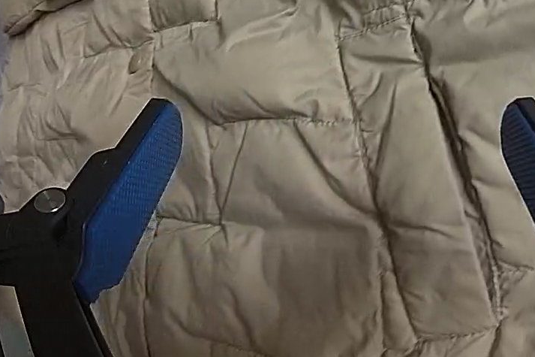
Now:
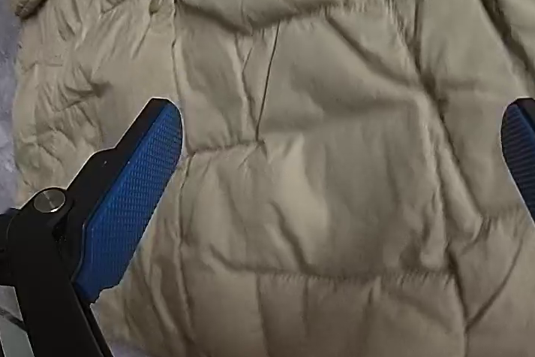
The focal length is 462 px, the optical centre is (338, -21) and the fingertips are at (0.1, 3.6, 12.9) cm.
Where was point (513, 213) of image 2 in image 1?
[446, 341]
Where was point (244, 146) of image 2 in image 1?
[208, 226]
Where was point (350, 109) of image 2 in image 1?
[306, 221]
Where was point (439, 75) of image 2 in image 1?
[392, 214]
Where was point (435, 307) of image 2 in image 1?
out of view
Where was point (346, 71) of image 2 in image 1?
[306, 186]
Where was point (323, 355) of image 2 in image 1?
out of view
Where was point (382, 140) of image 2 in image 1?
[333, 257]
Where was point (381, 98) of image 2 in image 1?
[336, 219]
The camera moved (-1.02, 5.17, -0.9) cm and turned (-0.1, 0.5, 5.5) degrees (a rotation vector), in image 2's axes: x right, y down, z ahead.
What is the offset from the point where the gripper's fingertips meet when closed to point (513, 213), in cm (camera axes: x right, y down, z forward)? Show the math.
Same point in image 1: (446, 341)
Lens distortion: too large to triangulate
Estimated depth ~ 14.8 cm
Right of the camera ~ 6.5 cm
Down from the camera ~ 8.8 cm
From the fingertips = (right, down, depth) - fingertips = (6.5, 8.8, 14.8) - (0.1, 3.6, 12.9) = (6.4, 5.2, 1.9) cm
Would closing now pinch that exact spot? no
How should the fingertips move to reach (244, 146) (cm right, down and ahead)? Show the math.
Same point in image 1: (208, 226)
Lens distortion: too large to triangulate
Estimated depth ~ 22.1 cm
Right of the camera ~ -4.8 cm
Down from the camera ~ 8.5 cm
From the fingertips = (right, down, depth) - fingertips = (-4.8, 8.5, 22.1) - (0.1, 3.6, 12.9) = (-4.9, 4.9, 9.2) cm
Would closing now pinch that exact spot? no
